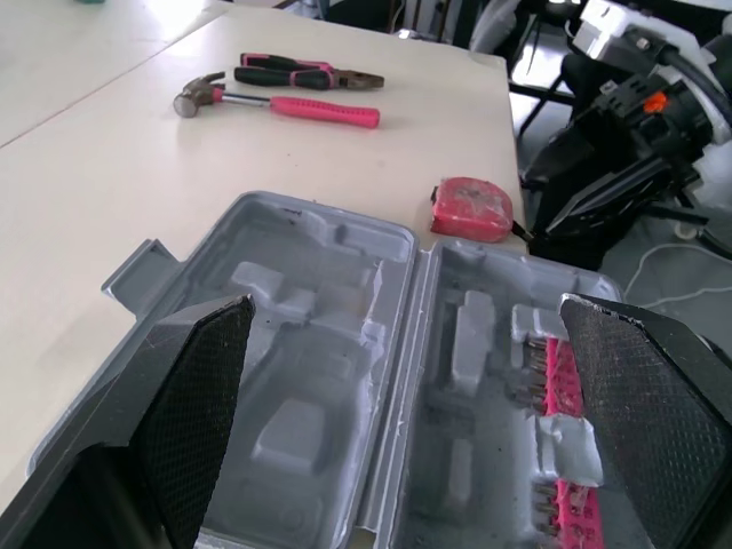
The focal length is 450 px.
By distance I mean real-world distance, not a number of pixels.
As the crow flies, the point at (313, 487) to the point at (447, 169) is 0.291 m.
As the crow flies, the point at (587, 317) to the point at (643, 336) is 0.020 m.
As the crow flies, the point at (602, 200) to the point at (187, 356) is 0.299 m.
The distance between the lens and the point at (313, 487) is 0.182 m.
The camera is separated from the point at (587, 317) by 0.092 m.
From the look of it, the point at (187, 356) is 0.067 m from the camera.
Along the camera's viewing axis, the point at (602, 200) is 0.297 m out.
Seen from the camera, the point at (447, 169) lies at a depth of 0.393 m.
